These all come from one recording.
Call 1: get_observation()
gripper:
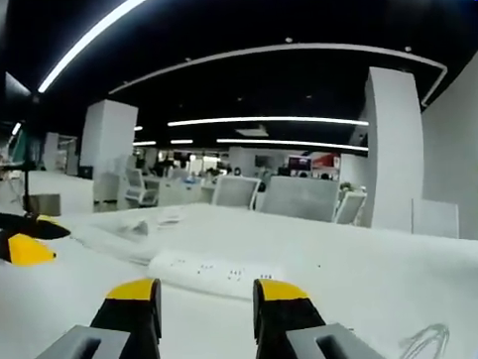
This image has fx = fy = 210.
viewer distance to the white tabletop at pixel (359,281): 33.9 cm
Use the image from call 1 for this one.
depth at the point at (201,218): 81.8 cm
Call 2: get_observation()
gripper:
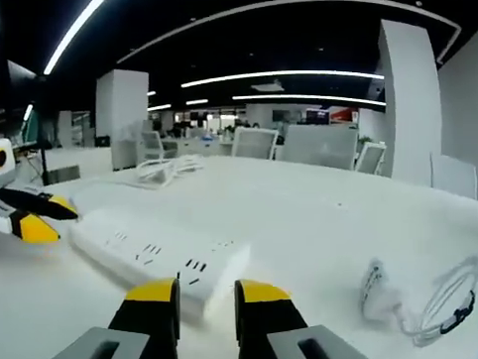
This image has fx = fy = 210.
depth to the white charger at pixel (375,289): 12.8 cm
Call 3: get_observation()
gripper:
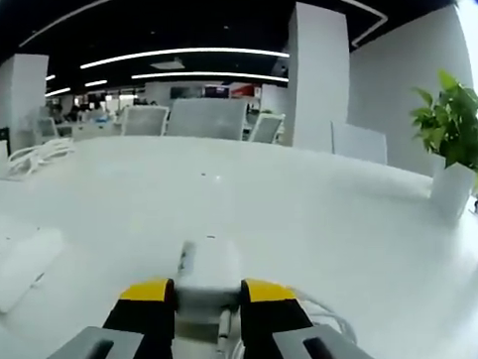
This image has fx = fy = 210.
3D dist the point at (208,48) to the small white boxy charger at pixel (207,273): 451.6 cm
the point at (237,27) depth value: 301.3 cm
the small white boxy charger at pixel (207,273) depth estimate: 10.8 cm
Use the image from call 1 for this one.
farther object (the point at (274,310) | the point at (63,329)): the point at (63,329)
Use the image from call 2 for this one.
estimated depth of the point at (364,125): 379.9 cm
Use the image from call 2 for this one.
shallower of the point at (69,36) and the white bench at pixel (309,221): the white bench at pixel (309,221)
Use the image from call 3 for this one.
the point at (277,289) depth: 9.4 cm
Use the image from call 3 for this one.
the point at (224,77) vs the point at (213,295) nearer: the point at (213,295)
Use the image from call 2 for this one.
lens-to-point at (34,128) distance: 94.8 cm
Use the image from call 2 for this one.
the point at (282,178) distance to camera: 66.4 cm
